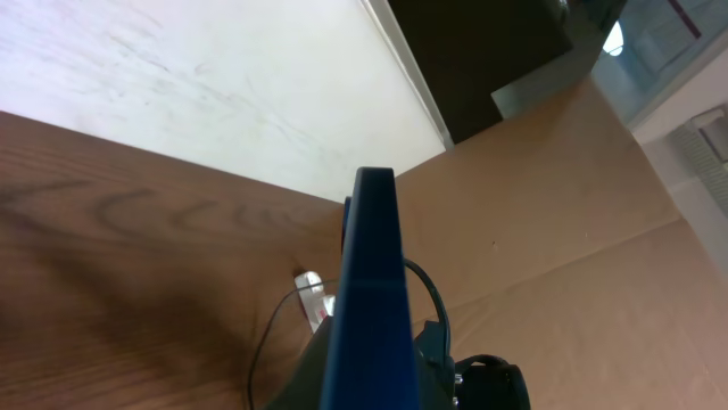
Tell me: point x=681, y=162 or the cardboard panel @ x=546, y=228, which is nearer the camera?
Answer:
The cardboard panel @ x=546, y=228
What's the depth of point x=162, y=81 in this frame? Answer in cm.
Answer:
41.6 centimeters
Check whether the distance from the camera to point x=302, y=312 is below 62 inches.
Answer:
Yep
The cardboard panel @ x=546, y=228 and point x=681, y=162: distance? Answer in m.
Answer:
2.721 meters
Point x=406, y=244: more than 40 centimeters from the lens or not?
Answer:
Yep
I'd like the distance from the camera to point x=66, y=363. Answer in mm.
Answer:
321 millimeters
